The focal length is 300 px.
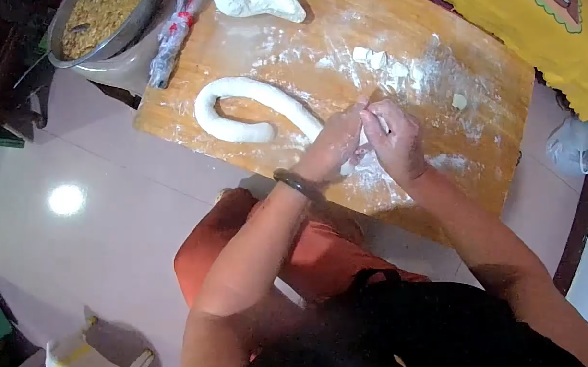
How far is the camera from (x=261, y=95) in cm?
45.3

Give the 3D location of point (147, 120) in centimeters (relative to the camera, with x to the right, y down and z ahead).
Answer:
(-26.3, -11.8, 48.1)

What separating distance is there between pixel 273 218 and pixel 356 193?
180 mm

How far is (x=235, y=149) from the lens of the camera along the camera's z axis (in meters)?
0.480

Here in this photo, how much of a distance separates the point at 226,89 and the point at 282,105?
0.096 meters

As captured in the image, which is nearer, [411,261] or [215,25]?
[215,25]

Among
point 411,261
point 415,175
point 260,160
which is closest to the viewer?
point 415,175

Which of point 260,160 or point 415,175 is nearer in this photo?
point 415,175

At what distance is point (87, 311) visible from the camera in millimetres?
911

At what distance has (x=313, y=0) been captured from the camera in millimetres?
472

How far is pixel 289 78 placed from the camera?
18.74 inches

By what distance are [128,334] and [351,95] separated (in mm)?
1075

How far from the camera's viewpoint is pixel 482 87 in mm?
461

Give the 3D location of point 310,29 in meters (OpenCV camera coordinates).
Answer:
(0.021, -0.273, 0.473)

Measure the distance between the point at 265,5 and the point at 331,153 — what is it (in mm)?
296

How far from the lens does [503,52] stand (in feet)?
1.509

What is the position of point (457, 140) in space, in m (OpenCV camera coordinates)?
(0.284, -0.085, 0.467)

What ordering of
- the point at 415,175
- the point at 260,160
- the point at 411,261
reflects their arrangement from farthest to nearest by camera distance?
the point at 411,261
the point at 260,160
the point at 415,175

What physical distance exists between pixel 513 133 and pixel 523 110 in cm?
6.2

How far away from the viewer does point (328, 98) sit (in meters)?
0.471

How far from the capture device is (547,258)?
107.7cm

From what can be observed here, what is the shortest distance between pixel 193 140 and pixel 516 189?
117.9cm
